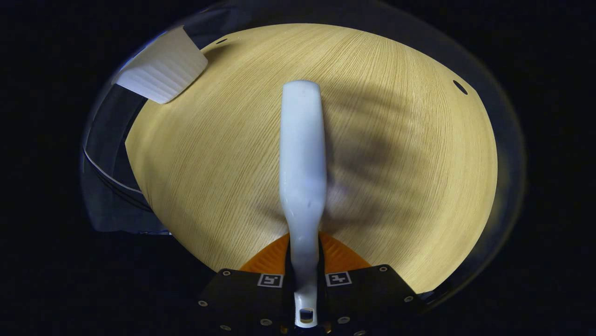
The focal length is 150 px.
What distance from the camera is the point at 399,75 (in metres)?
0.143

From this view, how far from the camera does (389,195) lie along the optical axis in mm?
134

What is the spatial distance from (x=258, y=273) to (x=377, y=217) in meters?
0.126

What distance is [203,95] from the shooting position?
18.5 centimetres

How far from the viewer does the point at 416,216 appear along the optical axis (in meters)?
0.125

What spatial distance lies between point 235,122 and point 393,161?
192 millimetres

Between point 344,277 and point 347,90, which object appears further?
point 347,90

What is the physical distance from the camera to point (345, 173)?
14.4 centimetres

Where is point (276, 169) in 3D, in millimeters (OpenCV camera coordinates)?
(-23, -3, 151)

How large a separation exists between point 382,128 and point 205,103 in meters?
0.258

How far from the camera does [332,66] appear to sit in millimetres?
159

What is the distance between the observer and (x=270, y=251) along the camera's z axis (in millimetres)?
98

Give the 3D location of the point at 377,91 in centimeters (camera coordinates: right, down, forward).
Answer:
(10.2, -11.7, 14.7)

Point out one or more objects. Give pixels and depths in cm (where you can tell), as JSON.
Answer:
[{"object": "broom", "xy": [302, 158]}, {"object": "counter", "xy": [396, 140], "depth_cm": 13.8}]

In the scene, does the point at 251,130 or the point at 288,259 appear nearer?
the point at 288,259

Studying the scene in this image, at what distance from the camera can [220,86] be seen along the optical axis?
0.182m

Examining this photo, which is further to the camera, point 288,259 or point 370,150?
point 370,150

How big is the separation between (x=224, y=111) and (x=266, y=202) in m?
0.149
